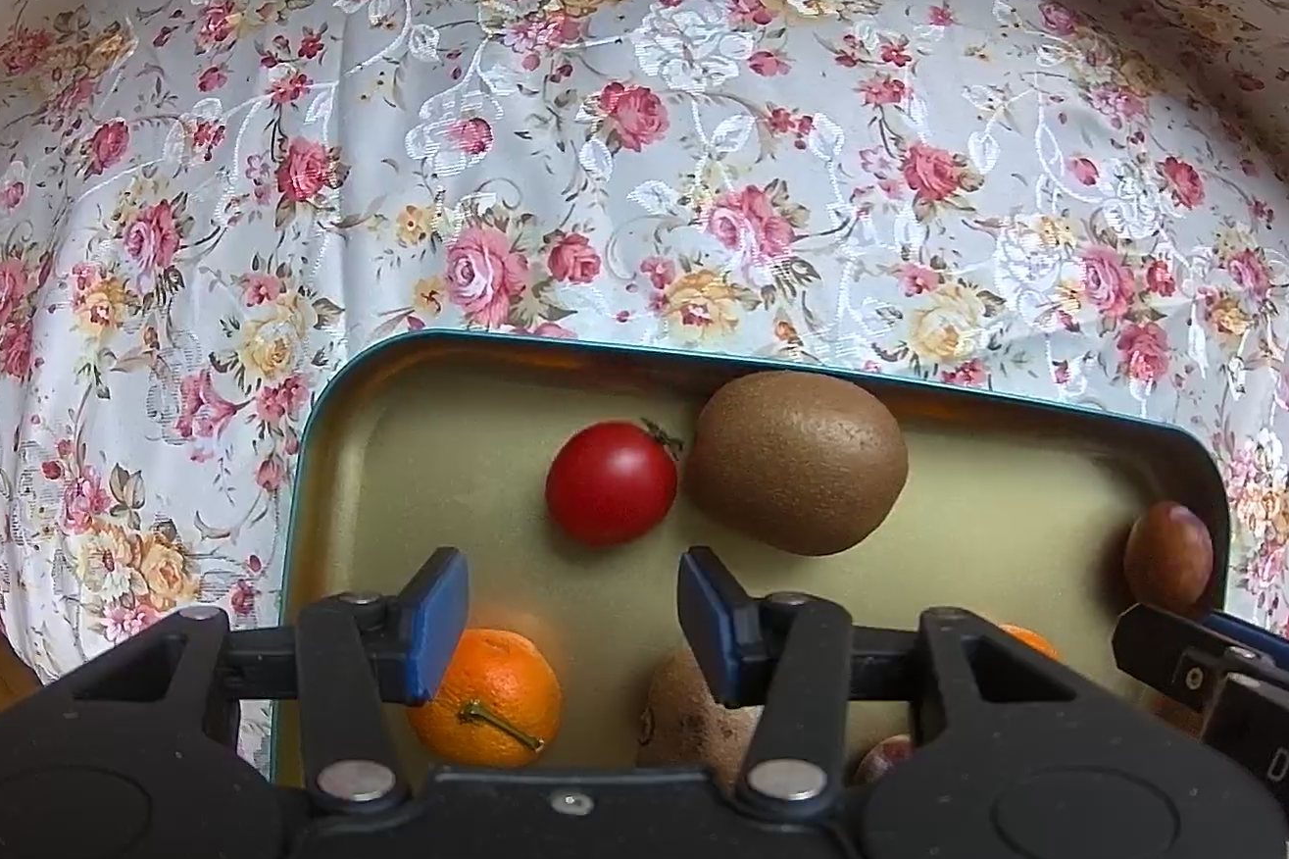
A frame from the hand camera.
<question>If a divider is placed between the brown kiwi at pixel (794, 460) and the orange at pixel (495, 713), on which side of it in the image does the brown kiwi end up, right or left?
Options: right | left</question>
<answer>right</answer>
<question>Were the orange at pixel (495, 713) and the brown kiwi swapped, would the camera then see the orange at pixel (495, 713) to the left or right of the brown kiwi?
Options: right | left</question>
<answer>right</answer>
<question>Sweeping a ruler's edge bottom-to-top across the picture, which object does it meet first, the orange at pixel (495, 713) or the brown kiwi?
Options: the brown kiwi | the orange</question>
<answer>the orange</answer>
